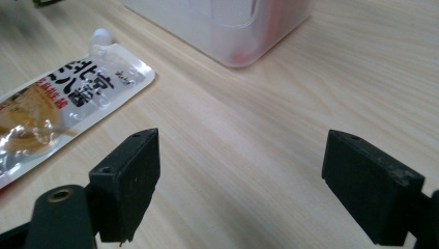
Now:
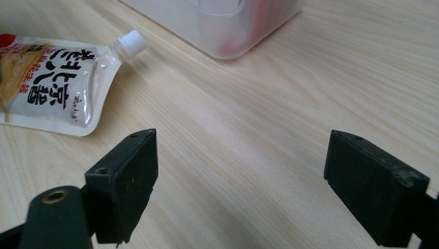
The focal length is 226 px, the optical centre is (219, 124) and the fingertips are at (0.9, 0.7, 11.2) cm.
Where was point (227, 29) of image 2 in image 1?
[239, 39]
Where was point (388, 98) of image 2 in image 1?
[401, 103]
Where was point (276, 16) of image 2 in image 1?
[287, 23]
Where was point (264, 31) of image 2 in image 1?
[275, 38]
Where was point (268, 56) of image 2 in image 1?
[279, 63]
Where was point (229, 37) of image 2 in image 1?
[240, 46]
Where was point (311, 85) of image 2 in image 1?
[322, 91]
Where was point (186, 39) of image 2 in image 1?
[198, 48]
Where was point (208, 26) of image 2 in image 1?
[220, 36]
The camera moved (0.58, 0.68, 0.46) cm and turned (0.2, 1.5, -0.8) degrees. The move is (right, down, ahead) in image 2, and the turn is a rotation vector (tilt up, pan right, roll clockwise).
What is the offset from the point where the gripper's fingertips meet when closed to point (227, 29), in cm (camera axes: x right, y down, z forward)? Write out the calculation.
Same point in image 1: (239, 39)
Lens distortion: small
Without the rotation = (239, 39) rotated by (-0.2, -1.5, 0.8) degrees = (234, 40)
Disparity in y = 40 - 29 = 11 px
Pixels from centre = 40 - 124 = -84 px
Depth = (focal length × move down - pixels from centre × move ahead) / disparity = (226 × 0.68 - (-84) × 0.46) / 11 = (153.68 - (-38.64)) / 11 = 192.32 / 11 = 17.5 cm
Right of the camera = (x - centre x) × depth / focal length = (227 - 219) × 17.5 / 226 = 0.6 cm
Down from the camera = (y - centre y) × depth / focal length = (29 - 124) × 17.5 / 226 = -7.4 cm
From the fingertips = (right, down, depth) - fingertips = (0.6, -7.4, 17.5) - (0.9, 0.7, 11.2) = (-0.3, -8.1, 6.3) cm
Is that point where the fingertips would close? no
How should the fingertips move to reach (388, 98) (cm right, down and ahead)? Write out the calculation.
Same point in image 1: (401, 103)
Lens distortion: small
Without the rotation = (401, 103) rotated by (-0.2, -1.5, 0.8) degrees = (392, 107)
Disparity in y = 107 - 98 = 9 px, too small to triangulate
Depth ≈ 17.7 cm
Right of the camera ≈ 13.4 cm
Down from the camera ≈ -2.1 cm
From the fingertips = (right, down, depth) - fingertips = (13.4, -2.1, 17.7) - (0.9, 0.7, 11.2) = (12.5, -2.8, 6.5) cm
Is that point where the fingertips would close? no
